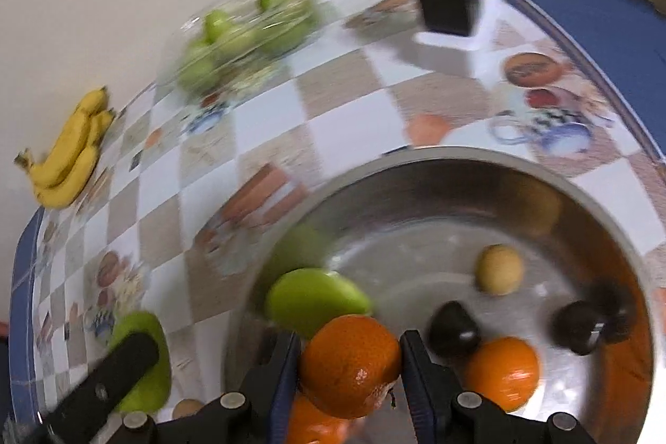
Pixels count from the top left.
1. Please work out how wide the orange at [349, 367] is. Report lengths in inches. Number only.
1.3
2. Give an estimate of the distance between the white block at [455, 55] and the metal bowl at [405, 225]. Report lengths in inches. Number only.
5.2
